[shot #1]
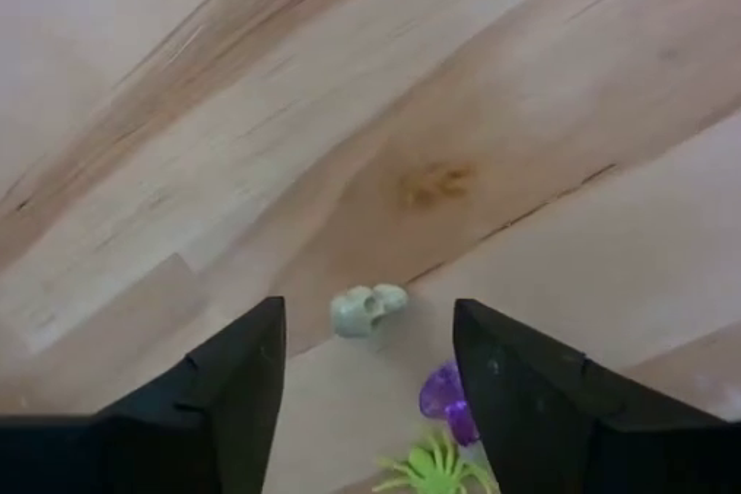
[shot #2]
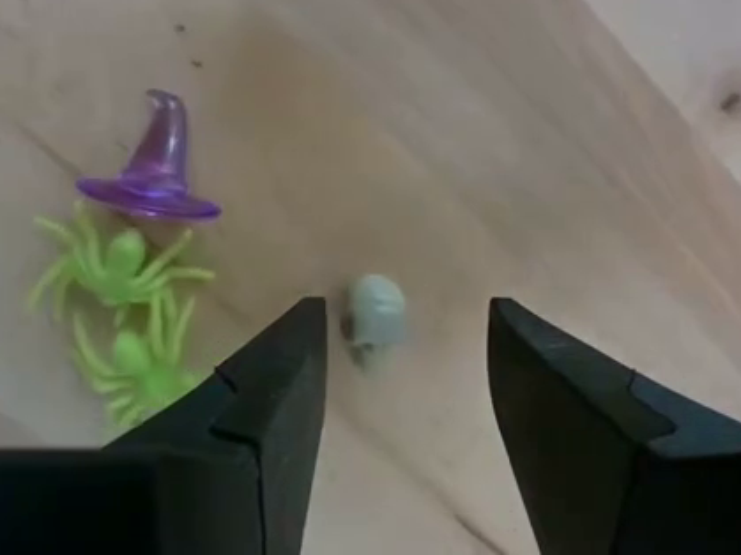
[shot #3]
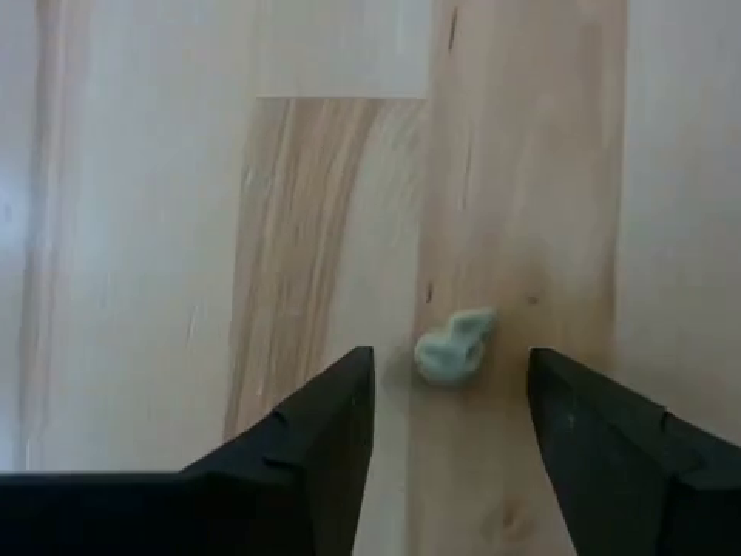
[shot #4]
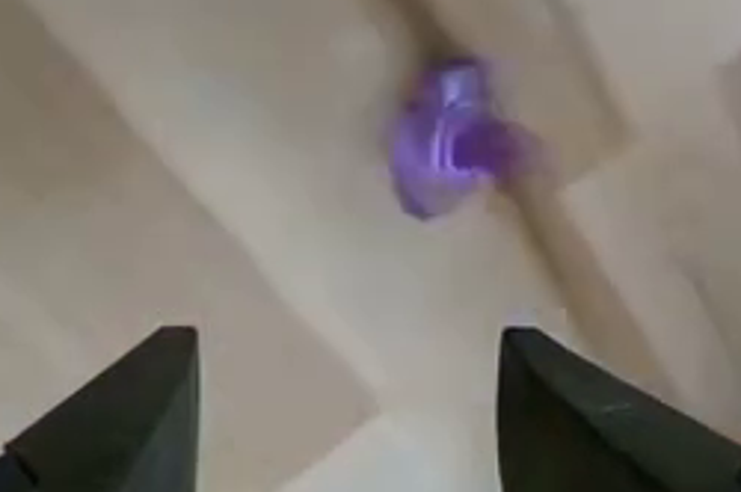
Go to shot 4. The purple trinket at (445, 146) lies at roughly 14.3 centimetres from the camera.
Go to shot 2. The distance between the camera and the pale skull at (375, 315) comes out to 11.7 centimetres.
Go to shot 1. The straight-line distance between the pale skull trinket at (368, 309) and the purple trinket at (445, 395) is 3.2 centimetres.
